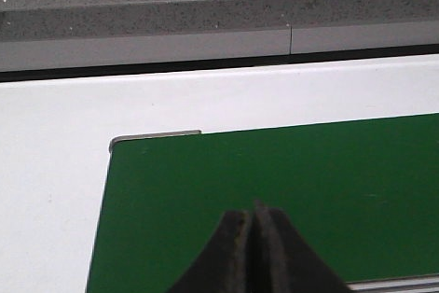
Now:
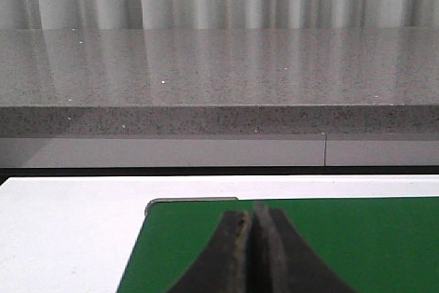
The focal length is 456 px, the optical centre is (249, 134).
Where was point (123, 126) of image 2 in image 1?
[70, 28]
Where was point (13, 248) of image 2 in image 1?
out of view
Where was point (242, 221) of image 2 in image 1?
on the gripper
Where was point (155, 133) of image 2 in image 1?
[107, 34]
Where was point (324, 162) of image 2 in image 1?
[288, 51]
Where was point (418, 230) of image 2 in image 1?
[373, 161]
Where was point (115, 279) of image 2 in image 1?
[91, 206]
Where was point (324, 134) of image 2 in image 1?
[289, 26]
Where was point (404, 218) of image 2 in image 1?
[361, 147]
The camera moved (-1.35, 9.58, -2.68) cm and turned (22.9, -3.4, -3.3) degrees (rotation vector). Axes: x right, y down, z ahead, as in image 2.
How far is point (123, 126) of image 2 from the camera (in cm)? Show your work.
In image 1: (70, 28)
Lens distortion: small
Corrected for the turn = (70, 28) rotated by (-22.9, 3.4, 3.3) degrees = (104, 204)
Shift in y = 204 - 126 = 78 px
Pixels from centre = 204 - 134 = 70 px
Depth = (focal length * move down - pixels from centre * move ahead) / shift = (456 * 9.58 - 70 * (-2.68)) / 78 = (4368.48 - (-187.6)) / 78 = 4556.08 / 78 = 58.4 cm
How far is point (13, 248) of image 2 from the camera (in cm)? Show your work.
In image 1: out of view, so can't triangulate
Estimated depth ≈ 45.3 cm
